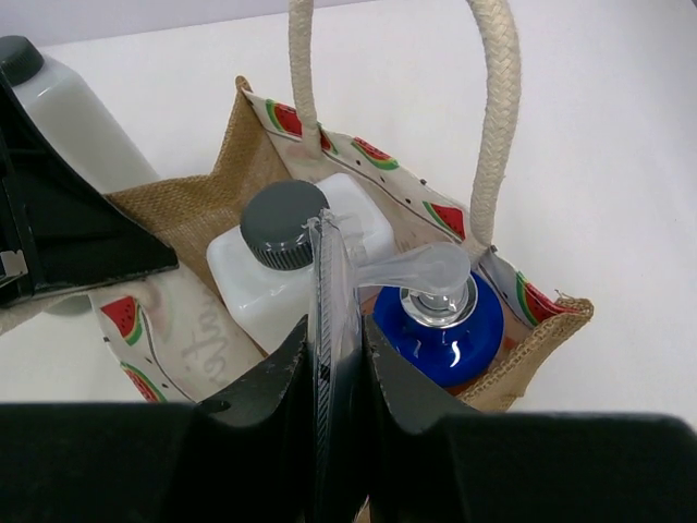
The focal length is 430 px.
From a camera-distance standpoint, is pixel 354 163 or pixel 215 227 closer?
pixel 354 163

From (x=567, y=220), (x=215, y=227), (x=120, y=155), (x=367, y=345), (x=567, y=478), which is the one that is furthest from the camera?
(x=567, y=220)

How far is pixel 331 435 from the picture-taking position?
0.091 meters

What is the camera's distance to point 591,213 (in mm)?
342

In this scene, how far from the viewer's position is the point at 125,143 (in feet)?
1.049

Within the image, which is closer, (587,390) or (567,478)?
(567,478)

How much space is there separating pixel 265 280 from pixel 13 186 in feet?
0.352

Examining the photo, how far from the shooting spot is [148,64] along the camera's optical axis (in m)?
0.546

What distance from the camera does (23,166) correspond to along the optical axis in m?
0.180

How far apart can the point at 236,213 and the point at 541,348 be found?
17.7 cm

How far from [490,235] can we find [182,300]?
17.8cm

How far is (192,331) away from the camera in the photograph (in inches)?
9.82

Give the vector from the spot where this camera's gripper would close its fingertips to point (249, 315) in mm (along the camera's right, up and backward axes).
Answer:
(-34, 1, -15)

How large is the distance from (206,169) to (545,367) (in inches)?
13.98

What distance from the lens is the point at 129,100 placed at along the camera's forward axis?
0.513 meters

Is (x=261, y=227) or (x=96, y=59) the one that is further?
(x=96, y=59)

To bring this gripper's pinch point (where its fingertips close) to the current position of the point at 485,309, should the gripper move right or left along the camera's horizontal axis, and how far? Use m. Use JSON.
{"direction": "right", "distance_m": 0.059}

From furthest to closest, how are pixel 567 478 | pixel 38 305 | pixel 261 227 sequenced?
pixel 38 305, pixel 261 227, pixel 567 478

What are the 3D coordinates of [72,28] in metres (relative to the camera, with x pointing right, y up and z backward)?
(-0.392, 0.336, -0.599)

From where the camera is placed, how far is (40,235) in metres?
0.176

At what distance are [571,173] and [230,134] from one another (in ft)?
0.949

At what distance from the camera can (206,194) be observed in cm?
23.2

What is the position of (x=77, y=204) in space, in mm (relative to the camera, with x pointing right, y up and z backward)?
(-128, 29, -200)

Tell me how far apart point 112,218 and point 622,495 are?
0.235m

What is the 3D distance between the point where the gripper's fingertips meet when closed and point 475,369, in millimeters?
59

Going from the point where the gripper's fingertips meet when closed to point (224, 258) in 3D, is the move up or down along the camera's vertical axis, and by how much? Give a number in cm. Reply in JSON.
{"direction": "up", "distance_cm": 2.3}

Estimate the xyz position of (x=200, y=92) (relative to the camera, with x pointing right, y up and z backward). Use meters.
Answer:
(-0.174, 0.204, -0.500)
